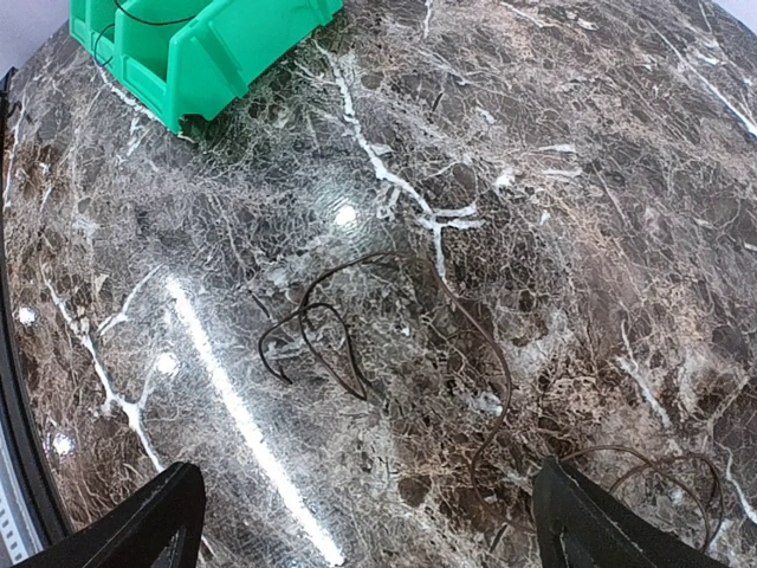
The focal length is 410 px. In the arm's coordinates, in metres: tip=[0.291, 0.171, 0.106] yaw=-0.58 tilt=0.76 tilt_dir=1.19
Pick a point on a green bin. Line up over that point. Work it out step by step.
Green bin: pixel (187, 68)
Spot straight below the gripper: (406, 450)
Gap right in the image ≈ -0.124 m
Gap up in the image ≈ 0.217 m
Image right, in the arm's axes = (cos(yaw), sin(yaw)) = (cos(-0.58), sin(-0.58)) = (0.836, -0.548)
Image up, in the arm's axes = (-sin(yaw), cos(yaw)) = (0.548, 0.836)
Move = gap right × image right + gap up × image up = -0.124 × (0.836, -0.548) + 0.217 × (0.548, 0.836) = (0.015, 0.249) m
Goal = tip + move = (0.291, 0.171) + (0.015, 0.249) = (0.306, 0.420) m
Length of the move = √(0.015² + 0.249²) = 0.249 m
Lined up to begin with (within 0.02 m)? 0.249 ≥ 0.02, so no
